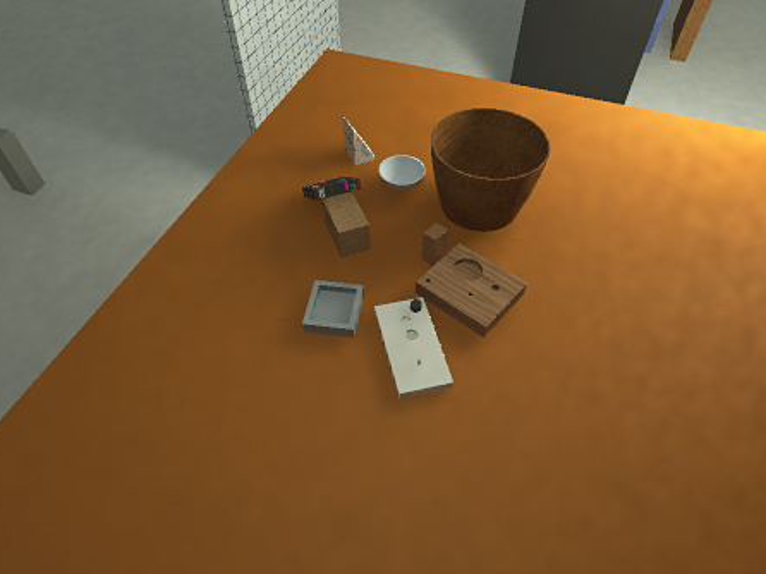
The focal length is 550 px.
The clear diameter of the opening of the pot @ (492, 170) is 195 millimetres.
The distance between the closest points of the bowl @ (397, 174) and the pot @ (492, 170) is 30 millimetres.
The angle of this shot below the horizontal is 50 degrees.
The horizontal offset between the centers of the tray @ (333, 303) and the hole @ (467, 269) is 226 millimetres.
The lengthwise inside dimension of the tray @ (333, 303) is 71 millimetres.
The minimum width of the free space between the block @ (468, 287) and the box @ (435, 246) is 13 millimetres.
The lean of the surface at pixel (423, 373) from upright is 90 degrees.
